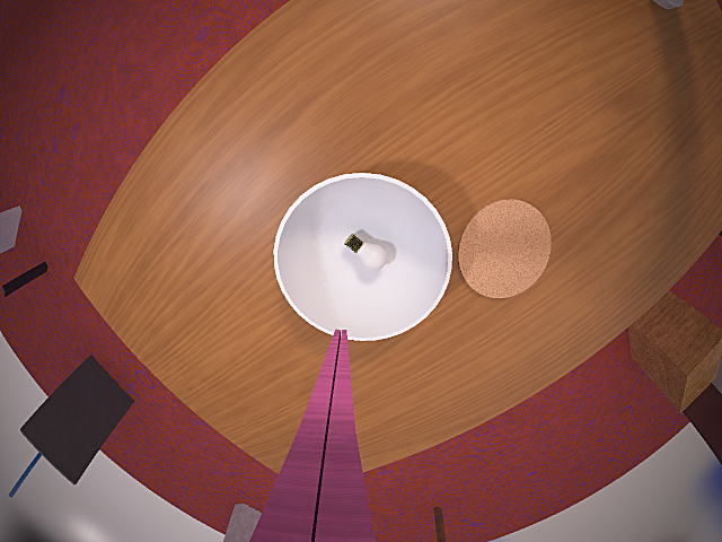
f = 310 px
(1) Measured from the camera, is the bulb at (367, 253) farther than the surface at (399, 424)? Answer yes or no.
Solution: no
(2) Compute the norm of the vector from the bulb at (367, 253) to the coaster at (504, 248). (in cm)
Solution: 12.6
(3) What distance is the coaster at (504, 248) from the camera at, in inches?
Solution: 10.0
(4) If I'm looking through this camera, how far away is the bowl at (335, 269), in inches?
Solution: 10.6
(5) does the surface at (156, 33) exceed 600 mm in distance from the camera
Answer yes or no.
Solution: yes
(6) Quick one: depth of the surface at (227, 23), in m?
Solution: 0.893
